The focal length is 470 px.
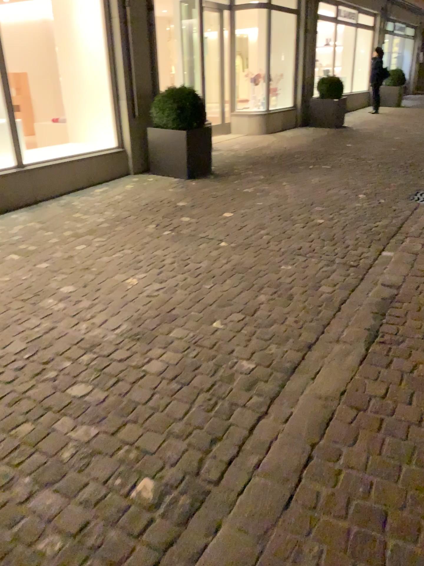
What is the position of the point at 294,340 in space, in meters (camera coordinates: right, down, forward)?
(0.44, 0.34, 2.50)

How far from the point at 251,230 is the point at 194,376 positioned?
7.06 ft

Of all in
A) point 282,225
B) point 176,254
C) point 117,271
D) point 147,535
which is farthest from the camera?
point 282,225

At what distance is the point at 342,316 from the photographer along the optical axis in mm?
2723

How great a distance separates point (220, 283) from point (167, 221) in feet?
4.76

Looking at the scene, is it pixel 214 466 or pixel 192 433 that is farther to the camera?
pixel 192 433

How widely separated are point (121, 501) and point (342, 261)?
2.45 metres

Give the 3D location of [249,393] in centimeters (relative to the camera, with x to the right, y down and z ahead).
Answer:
(17, 52, 210)

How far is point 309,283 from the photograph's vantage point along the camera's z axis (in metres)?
3.14

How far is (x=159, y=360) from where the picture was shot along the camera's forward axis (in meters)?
2.34

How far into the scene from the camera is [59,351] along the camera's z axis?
2.42 metres

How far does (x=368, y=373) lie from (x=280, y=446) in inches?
25.5

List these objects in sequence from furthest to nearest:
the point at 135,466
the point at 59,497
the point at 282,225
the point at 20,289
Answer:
the point at 282,225 > the point at 20,289 > the point at 135,466 > the point at 59,497

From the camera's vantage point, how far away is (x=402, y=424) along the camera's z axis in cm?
186

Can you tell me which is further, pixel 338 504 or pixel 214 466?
pixel 214 466

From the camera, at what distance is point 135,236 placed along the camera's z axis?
13.2ft

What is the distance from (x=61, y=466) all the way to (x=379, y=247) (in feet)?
9.51

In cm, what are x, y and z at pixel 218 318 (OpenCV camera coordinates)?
(4, 24, 272)

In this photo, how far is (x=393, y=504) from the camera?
1534 millimetres

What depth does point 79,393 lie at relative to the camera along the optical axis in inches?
82.9

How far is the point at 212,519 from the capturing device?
152 cm

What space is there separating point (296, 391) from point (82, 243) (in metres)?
2.42

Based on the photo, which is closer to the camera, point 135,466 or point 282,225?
point 135,466
